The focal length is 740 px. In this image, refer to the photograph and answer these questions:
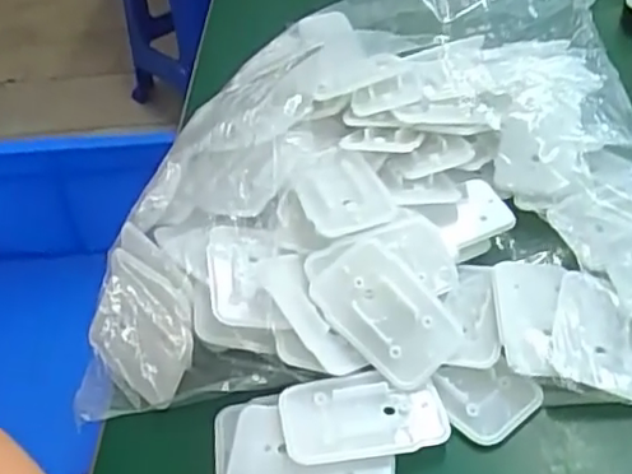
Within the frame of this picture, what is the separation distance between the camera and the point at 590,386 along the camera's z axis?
0.314 meters

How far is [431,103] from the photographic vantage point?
41.5 cm

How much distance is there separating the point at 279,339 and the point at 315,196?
79mm

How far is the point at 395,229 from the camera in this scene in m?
0.366

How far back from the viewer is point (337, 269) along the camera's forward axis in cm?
35.3

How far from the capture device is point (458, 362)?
1.098 feet

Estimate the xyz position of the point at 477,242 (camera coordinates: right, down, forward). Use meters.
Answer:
(0.085, 0.003, 0.384)

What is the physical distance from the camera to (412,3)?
46.8 cm

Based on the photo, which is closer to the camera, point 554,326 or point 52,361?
point 554,326

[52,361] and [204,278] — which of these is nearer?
[204,278]

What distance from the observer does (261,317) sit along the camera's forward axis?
1.121 feet

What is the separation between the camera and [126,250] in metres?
0.381

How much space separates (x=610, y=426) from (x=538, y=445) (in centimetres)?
3.3

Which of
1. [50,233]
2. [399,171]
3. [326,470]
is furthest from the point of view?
[50,233]

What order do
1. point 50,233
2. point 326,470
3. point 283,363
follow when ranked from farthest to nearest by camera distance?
1. point 50,233
2. point 283,363
3. point 326,470

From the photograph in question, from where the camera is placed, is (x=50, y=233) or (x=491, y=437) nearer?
(x=491, y=437)

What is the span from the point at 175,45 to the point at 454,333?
1.489 meters

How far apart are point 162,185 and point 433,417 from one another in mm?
182

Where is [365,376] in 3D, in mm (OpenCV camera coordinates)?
(22, 63, 336)

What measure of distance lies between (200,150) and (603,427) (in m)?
0.239

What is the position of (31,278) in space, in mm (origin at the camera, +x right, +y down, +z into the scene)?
(-304, 44, 815)

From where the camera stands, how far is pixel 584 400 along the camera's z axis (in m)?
0.321

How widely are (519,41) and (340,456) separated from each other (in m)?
0.301
